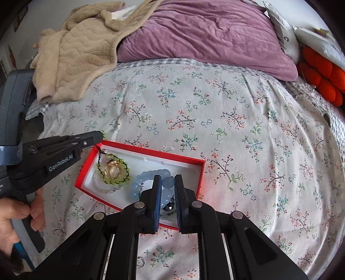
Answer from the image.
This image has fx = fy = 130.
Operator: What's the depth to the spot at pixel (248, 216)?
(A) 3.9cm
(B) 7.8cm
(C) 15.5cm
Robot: C
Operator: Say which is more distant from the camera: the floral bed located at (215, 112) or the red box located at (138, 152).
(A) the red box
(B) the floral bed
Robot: B
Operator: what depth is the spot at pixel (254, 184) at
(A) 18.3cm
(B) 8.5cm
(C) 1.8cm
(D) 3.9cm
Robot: A
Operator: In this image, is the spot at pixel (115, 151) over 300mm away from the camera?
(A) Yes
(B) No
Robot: B
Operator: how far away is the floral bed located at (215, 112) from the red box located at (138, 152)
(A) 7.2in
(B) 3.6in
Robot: A
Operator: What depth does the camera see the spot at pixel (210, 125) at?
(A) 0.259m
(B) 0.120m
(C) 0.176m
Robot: A
